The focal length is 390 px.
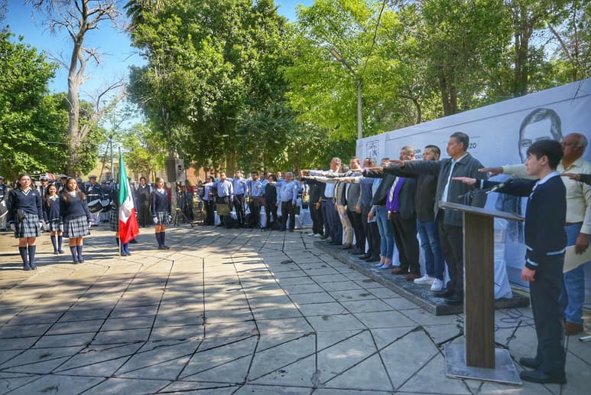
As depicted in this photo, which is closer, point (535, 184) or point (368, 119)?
point (535, 184)

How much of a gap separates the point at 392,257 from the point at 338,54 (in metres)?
9.20

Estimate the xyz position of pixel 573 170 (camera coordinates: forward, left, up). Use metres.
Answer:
(3.81, -2.72, 0.27)

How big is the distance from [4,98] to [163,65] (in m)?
12.2

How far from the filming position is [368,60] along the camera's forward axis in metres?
13.7

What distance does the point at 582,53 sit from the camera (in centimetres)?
1134

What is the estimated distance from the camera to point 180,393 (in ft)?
9.49

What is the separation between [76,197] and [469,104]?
12.4 m

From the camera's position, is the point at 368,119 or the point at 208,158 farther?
the point at 208,158

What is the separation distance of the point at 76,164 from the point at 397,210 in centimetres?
2112

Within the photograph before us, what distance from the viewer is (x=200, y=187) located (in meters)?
16.0

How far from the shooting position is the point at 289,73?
1574cm

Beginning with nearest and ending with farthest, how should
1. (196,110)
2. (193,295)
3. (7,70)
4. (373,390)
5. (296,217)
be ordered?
1. (373,390)
2. (193,295)
3. (296,217)
4. (196,110)
5. (7,70)

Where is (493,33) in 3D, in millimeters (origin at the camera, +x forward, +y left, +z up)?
(12672, -6447, 5339)

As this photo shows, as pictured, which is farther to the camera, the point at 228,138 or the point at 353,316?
the point at 228,138

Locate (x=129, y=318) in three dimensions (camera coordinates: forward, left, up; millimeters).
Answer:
(4680, 1995, -1448)

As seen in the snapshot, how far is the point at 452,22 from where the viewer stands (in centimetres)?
1309

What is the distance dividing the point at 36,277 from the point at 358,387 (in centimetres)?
661

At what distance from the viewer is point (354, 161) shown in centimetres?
709

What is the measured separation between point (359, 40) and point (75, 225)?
11.6 metres

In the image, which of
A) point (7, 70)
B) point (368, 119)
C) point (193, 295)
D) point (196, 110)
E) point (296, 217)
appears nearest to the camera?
point (193, 295)

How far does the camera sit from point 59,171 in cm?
3206

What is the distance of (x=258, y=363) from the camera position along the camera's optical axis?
3.33 metres
